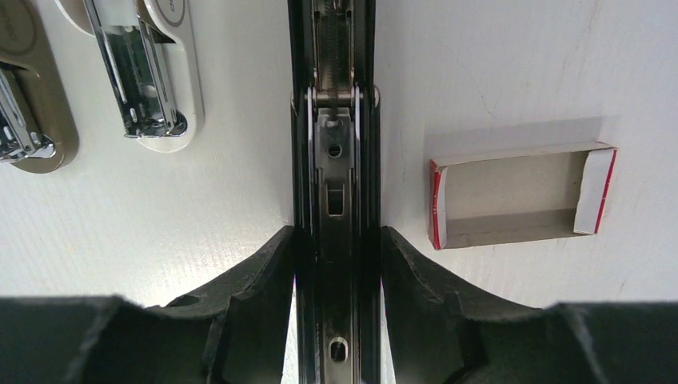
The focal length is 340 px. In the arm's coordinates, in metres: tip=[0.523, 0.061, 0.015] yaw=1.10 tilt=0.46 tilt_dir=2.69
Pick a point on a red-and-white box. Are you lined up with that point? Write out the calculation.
Red-and-white box: pixel (514, 195)
Spot straight below the gripper: (337, 231)
Error right in the picture: about 0.074 m
Error up in the picture: about 0.018 m
Picture right, in the arm's axes = (cos(yaw), sin(yaw)) = (cos(1.10), sin(1.10)) = (0.454, 0.891)
Picture up, in the arm's axes = (-sin(yaw), cos(yaw)) = (-0.891, 0.454)
Move = error right * picture right + error up * picture up = 0.074 * (0.454, 0.891) + 0.018 * (-0.891, 0.454) = (0.018, 0.074) m
Target = tip + move = (0.523, 0.061) + (0.018, 0.074) = (0.541, 0.135) m
Distance to move = sqrt(0.018^2 + 0.074^2) = 0.076 m
Lined up (within 0.02 m)? 0.076 >= 0.02, so no
